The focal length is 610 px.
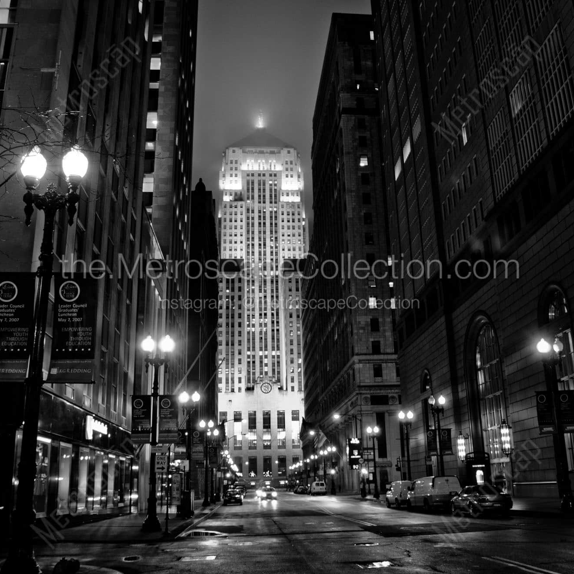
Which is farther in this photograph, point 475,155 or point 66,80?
point 475,155

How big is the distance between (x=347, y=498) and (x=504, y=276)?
3615 centimetres

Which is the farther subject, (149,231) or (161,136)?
(161,136)

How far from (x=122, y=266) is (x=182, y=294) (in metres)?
37.3

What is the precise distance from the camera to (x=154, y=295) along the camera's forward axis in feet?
180

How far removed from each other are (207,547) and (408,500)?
898 inches

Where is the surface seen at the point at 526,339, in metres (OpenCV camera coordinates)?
(16.97, 3.72, 42.88)

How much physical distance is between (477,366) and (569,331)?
18340 mm

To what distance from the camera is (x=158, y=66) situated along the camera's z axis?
75.0 metres

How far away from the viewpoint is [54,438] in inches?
1036

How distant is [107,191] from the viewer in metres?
36.8

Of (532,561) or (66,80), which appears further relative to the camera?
(66,80)

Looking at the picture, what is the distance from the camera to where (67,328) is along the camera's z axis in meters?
13.2

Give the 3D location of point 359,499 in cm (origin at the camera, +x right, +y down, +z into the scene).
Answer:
(795, 2340, 6662)

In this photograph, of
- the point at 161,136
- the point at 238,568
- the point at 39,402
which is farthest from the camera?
the point at 161,136

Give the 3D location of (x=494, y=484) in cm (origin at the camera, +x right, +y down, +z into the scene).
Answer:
(1684, 1602, 4891)

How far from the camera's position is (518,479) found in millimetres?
43238

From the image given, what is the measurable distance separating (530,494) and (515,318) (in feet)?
40.5

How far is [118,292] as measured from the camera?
40.8 m

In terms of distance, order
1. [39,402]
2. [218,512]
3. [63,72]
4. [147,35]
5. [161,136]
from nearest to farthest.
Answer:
1. [39,402]
2. [63,72]
3. [218,512]
4. [147,35]
5. [161,136]

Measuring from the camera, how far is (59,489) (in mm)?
27624

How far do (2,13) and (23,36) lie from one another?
6.38 feet

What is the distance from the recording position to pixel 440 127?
62.7 metres
